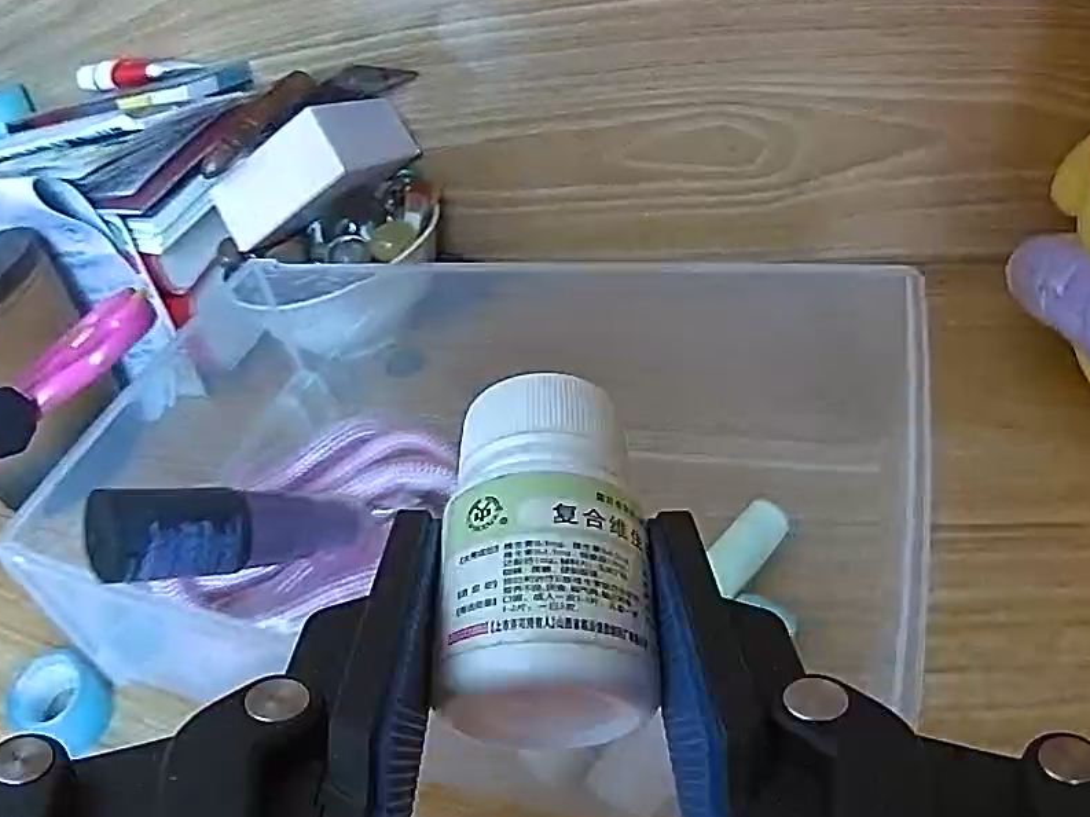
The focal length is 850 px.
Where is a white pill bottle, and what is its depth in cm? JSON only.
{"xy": [547, 637], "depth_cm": 9.4}
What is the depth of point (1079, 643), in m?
0.200
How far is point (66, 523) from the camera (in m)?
0.245
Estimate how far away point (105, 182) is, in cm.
34.4
